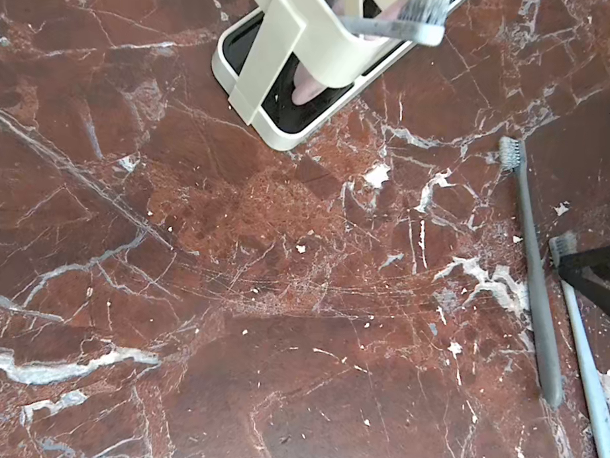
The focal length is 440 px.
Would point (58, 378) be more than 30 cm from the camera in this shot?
no

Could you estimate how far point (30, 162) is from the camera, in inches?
About 9.7 in from the camera.

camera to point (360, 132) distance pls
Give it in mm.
It's roughly 338 mm from the lens.

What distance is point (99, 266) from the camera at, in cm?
The camera is 24.9 cm from point (99, 266).

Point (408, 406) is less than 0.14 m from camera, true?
no

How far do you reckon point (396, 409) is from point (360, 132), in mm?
Around 181 mm.

